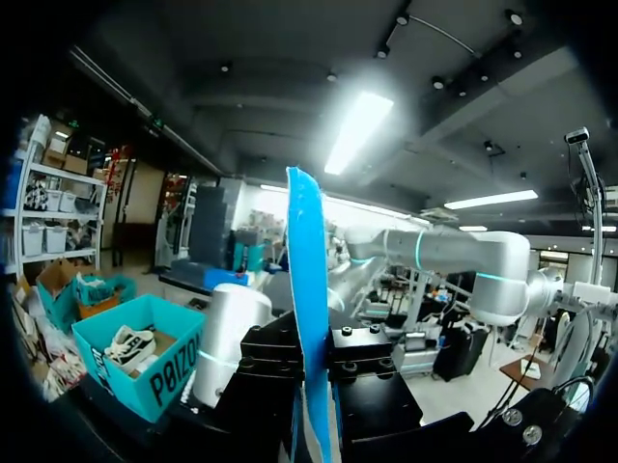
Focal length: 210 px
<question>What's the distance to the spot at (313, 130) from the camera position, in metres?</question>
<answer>2.775</answer>
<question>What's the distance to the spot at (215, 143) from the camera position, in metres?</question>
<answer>3.392</answer>
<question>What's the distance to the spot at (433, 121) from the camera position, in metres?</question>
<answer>1.649</answer>
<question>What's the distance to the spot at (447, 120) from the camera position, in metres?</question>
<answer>1.419</answer>
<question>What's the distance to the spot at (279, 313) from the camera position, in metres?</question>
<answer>1.215</answer>
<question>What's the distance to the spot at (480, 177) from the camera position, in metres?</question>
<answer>2.520</answer>
